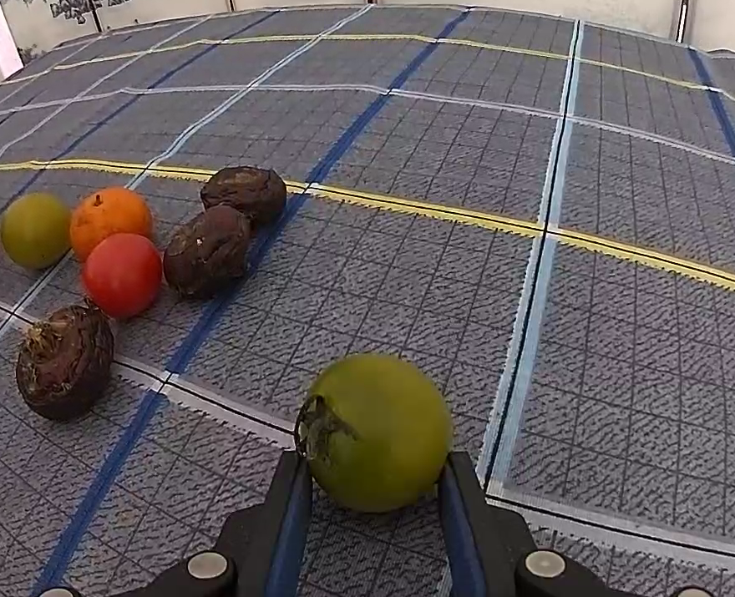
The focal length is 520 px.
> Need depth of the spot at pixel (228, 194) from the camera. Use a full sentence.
The distance from the camera to the spot at pixel (228, 194) comes out to 0.191 metres.
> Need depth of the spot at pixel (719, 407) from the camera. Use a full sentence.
The distance from the camera to the spot at pixel (719, 407) comes out to 0.127 metres.
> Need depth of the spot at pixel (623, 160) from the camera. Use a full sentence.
The distance from the camera to the spot at pixel (623, 160) comes out to 0.222 metres.
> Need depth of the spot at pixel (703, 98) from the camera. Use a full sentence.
The distance from the camera to the spot at pixel (703, 98) comes out to 0.276 metres.
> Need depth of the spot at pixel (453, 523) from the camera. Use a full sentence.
The distance from the camera to the spot at pixel (453, 523) comes out to 0.093 metres.
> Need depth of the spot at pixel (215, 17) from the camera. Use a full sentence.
The distance from the camera to the spot at pixel (215, 17) comes out to 0.525 metres.
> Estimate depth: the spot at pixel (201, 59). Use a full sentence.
The spot at pixel (201, 59) lies at roughly 0.397 metres from the camera.
